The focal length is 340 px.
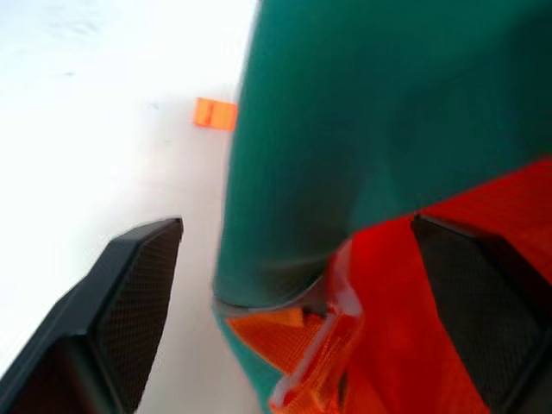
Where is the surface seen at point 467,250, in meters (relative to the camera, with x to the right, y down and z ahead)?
(0.042, 0.009, 0.073)

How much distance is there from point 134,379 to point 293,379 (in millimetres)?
51

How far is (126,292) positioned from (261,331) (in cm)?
5.3

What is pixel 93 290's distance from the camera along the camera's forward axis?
0.207 ft

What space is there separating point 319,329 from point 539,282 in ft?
0.193

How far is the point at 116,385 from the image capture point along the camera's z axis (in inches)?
2.51

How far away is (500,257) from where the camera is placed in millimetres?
70

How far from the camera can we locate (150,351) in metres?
0.079

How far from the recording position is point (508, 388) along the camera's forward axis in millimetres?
67

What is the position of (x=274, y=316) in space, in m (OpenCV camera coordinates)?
(0.001, 0.034, 0.106)

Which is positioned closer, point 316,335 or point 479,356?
point 479,356

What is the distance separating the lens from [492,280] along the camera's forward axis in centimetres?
7.0

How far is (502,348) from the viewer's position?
2.68 inches

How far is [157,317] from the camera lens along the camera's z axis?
0.083 meters

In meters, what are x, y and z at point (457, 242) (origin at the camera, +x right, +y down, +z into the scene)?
(0.041, 0.008, 0.075)

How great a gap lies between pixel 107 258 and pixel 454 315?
0.256 feet

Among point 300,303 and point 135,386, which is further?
point 300,303

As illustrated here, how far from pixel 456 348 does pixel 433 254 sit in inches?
0.89

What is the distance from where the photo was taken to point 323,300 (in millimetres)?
106
